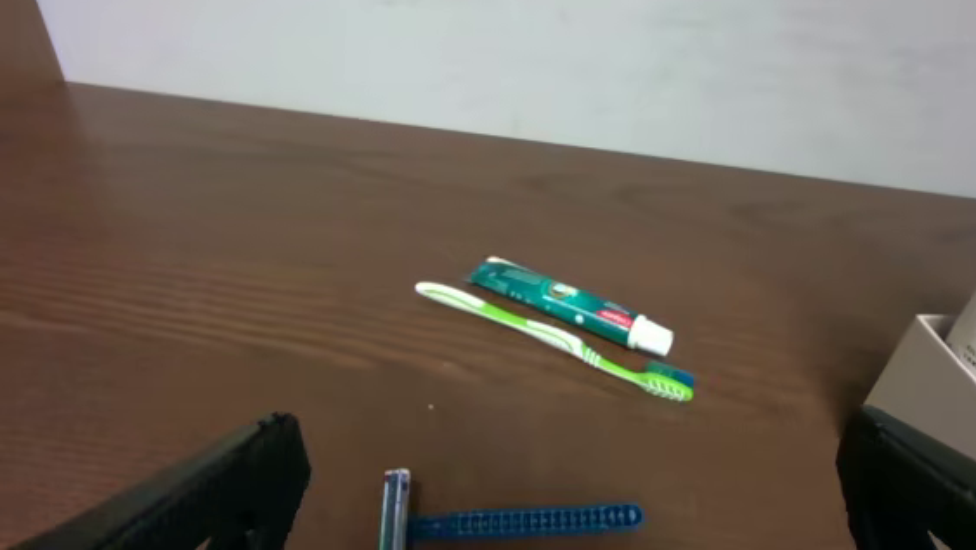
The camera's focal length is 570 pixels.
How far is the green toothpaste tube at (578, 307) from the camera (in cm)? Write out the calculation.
Real size ≈ 14.2 cm
Endpoints: (478, 266), (670, 346)
Size in pixels = √((670 - 478)² + (346 - 266)²) = 208 px
Depth = focal length · real size / size in pixels = 570 · 14.2 / 208 = 38.9 cm
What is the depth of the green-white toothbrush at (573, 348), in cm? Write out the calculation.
Real size ≈ 18.2 cm
Endpoints: (418, 292), (692, 391)
Size in pixels = √((692 - 418)² + (391 - 292)²) = 291 px
Depth = focal length · real size / size in pixels = 570 · 18.2 / 291 = 35.6 cm
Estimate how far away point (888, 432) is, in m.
0.082
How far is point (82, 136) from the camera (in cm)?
51.1
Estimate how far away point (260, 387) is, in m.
0.296
